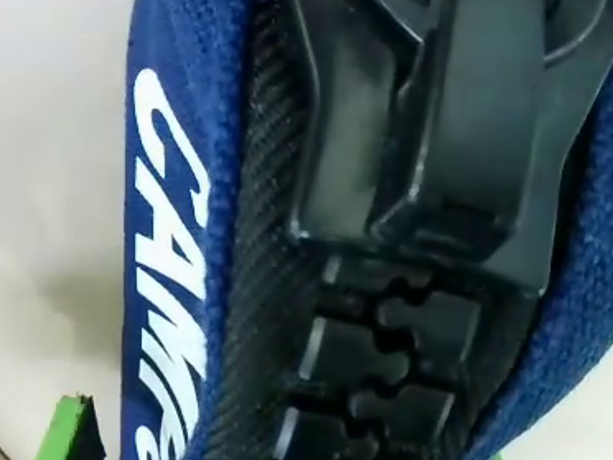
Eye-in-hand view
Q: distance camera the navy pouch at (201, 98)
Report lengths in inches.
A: About 2.5 inches from the camera.
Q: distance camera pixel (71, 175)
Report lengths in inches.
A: About 5.1 inches from the camera.
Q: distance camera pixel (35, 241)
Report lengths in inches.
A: About 5.4 inches from the camera.
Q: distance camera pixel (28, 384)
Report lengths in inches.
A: About 6.6 inches from the camera.
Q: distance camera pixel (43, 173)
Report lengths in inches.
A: About 5.0 inches from the camera.
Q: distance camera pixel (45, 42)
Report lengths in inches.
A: About 4.4 inches from the camera.
